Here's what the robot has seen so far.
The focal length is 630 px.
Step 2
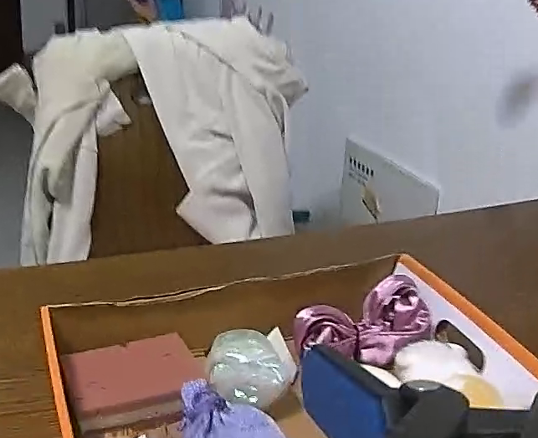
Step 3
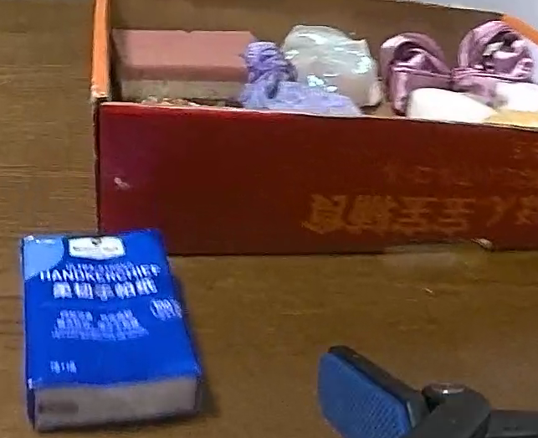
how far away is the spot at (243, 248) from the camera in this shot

The distance from the camera to the spot at (243, 248) is 26.8 cm.

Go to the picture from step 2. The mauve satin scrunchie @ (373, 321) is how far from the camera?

The mauve satin scrunchie @ (373, 321) sits 52.3 cm from the camera.

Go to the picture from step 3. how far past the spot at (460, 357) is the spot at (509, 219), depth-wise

The camera's distance to the spot at (509, 219) is greater than its distance to the spot at (460, 357) by 5.4 cm.

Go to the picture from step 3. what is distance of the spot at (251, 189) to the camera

Measured from the camera, the spot at (251, 189) is 25.0 cm away.

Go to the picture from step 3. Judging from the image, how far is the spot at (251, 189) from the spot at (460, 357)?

distance from the spot at (251, 189) to the spot at (460, 357) is roughly 10.9 cm

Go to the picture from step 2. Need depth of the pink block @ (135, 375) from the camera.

The picture puts the pink block @ (135, 375) at a depth of 44.3 cm.

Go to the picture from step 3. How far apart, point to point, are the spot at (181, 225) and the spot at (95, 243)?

The spot at (181, 225) and the spot at (95, 243) are 4.4 cm apart.

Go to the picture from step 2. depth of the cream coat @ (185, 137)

The camera sees the cream coat @ (185, 137) at a depth of 116.9 cm.

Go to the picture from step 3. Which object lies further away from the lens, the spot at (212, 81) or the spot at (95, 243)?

From the camera's viewpoint, the farther of the spot at (212, 81) and the spot at (95, 243) is the spot at (212, 81).

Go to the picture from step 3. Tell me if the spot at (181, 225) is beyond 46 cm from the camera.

No

